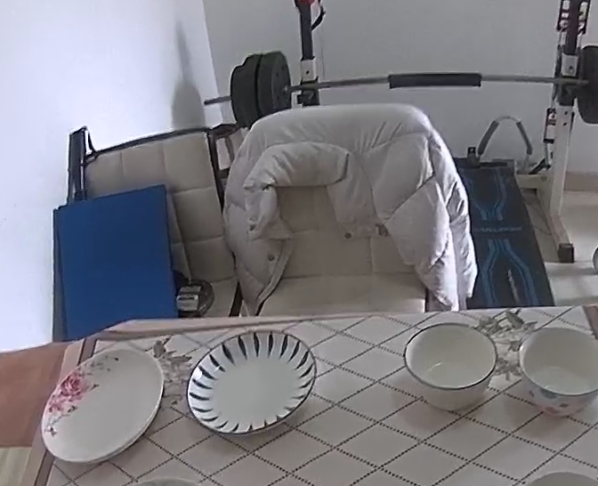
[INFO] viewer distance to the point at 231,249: 144.0 cm
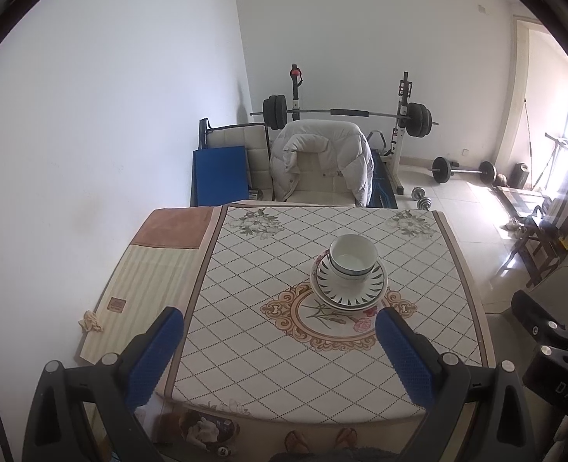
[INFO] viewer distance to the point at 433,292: 56.5 cm
